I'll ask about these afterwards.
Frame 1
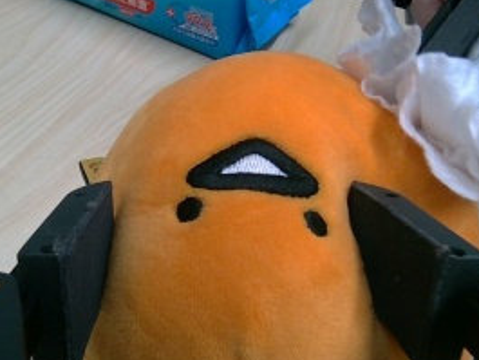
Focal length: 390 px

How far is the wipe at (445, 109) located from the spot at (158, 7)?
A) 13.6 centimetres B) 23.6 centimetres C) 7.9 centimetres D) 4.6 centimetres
B
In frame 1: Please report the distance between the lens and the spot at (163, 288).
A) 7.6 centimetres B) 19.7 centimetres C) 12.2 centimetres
A
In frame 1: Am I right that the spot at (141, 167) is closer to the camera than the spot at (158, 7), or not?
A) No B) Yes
B
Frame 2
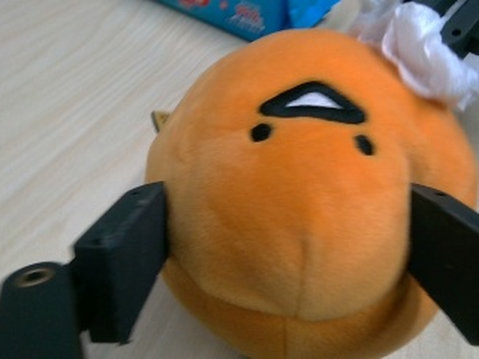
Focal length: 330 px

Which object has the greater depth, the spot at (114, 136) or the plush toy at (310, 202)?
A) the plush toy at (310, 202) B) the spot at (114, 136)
B
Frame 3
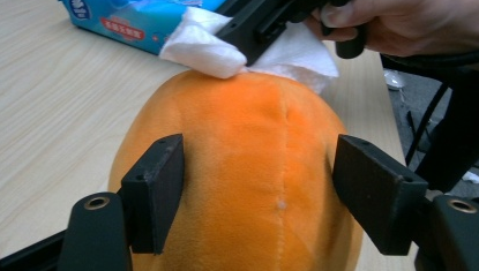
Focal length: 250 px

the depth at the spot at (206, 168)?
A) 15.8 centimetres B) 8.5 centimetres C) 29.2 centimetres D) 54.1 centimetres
B
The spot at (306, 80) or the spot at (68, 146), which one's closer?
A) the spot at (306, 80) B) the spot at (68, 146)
A
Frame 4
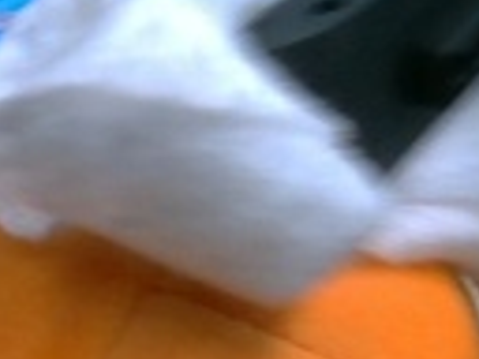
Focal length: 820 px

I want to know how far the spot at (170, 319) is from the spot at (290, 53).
2.8 centimetres
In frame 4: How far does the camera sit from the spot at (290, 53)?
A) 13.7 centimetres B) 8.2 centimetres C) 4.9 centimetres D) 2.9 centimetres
B
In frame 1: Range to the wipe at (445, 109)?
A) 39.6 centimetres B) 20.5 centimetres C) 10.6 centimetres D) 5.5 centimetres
C
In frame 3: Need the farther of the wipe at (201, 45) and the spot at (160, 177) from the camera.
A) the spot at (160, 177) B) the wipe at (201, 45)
B
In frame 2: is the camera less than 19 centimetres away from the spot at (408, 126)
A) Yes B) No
A
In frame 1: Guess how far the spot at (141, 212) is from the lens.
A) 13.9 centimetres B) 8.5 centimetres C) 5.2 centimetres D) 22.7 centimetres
B
